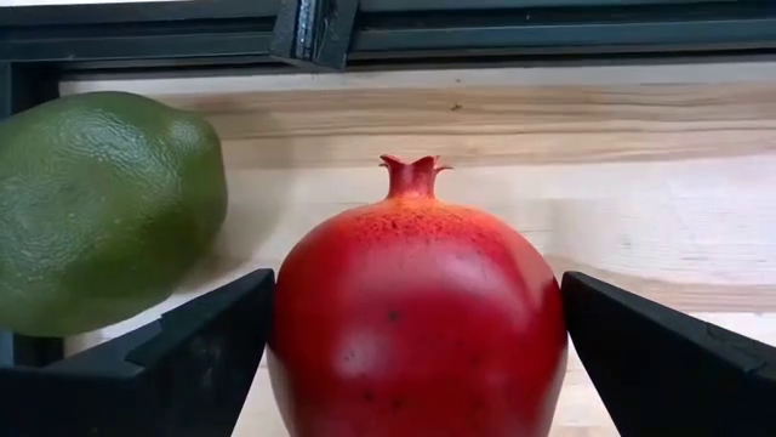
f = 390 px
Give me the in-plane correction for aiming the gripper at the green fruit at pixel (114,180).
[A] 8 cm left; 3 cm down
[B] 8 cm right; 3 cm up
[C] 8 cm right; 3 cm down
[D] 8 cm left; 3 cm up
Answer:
D
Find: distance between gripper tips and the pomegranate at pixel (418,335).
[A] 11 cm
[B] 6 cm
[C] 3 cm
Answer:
C
